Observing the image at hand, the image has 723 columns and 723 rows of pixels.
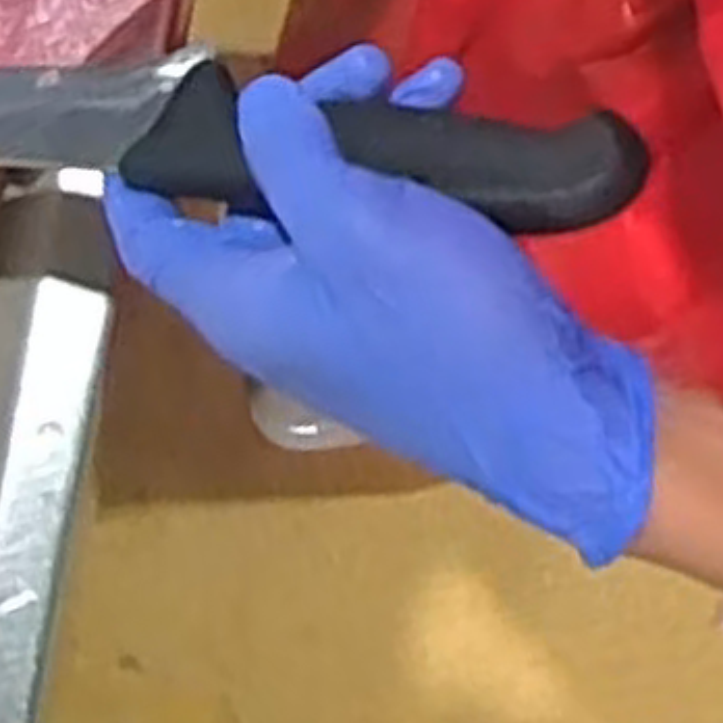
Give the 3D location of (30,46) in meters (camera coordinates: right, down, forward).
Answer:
(-0.111, -0.105, 0.506)

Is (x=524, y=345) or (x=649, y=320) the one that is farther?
(x=649, y=320)

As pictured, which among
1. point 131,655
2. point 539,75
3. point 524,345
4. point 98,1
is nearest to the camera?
point 524,345

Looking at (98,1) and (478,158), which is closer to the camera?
(478,158)

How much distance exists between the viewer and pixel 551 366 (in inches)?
13.96

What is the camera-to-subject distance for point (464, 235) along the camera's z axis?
356 mm

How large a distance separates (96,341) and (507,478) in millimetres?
207

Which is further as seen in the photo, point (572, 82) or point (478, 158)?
point (572, 82)

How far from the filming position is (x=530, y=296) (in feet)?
1.17

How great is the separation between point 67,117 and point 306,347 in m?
0.12

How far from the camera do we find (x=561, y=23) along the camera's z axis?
0.45 m

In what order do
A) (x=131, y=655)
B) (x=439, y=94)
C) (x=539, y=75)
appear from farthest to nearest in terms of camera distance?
(x=131, y=655) > (x=539, y=75) > (x=439, y=94)

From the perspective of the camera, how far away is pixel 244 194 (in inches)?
16.43

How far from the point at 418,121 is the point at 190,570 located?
104.6 centimetres

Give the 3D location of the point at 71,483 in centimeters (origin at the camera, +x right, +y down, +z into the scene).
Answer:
(-9.9, 4.1, 52.5)

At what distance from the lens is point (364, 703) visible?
140.9 cm

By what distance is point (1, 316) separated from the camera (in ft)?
1.78

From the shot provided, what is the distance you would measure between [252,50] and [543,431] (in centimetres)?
111.7

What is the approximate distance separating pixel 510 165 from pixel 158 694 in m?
1.09

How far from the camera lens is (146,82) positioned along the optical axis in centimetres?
43.6

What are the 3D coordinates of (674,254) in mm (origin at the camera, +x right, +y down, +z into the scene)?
(90, -31, 456)

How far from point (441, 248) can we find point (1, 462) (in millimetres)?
238

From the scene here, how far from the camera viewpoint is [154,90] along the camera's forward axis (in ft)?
1.43
